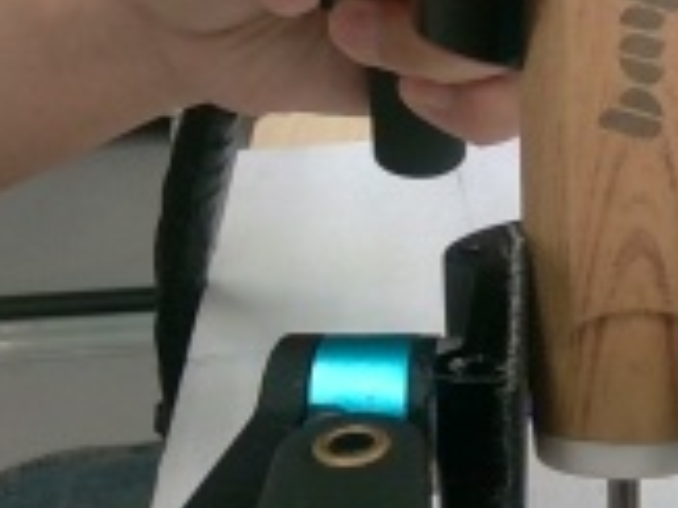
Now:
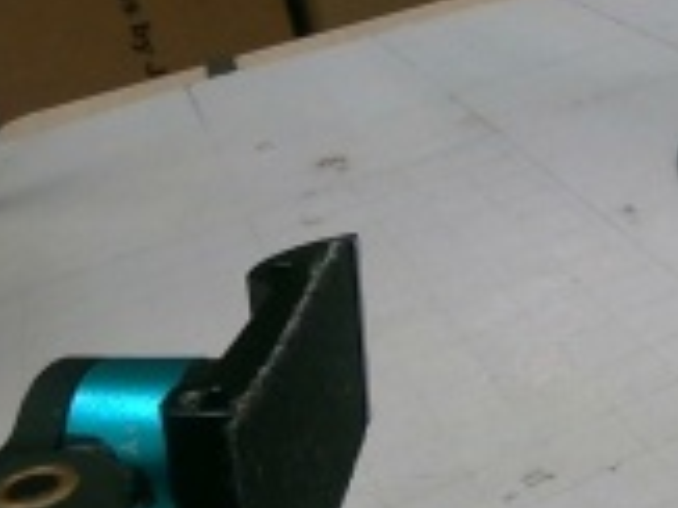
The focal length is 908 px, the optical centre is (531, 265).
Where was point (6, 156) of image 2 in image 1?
[265, 168]
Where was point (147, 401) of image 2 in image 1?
on the gripper
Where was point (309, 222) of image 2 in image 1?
hidden
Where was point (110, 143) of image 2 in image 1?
[366, 185]
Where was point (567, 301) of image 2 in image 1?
out of view
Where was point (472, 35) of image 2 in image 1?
out of view
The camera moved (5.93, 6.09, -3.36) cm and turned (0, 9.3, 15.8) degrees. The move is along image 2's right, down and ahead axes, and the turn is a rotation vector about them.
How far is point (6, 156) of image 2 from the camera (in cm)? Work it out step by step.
In image 1: (265, 168)
Lens distortion: small
With the camera's turn undone = (265, 168) rotated by (0, -9.3, -15.8) degrees = (79, 264)
Parallax in y = 264 - 156 = 108 px
Pixels from centre = 264 - 265 = -1 px
Depth = (focal length * move down - pixels from centre * move ahead) / parallax = (908 * 6.09 - (-1) * (-3.36)) / 108 = (5529.72 - 3.36) / 108 = 5526.36 / 108 = 51.2 cm
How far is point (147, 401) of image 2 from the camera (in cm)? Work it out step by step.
In image 1: it moves with the camera, so can't triangulate
Estimated depth ≈ 7.6 cm
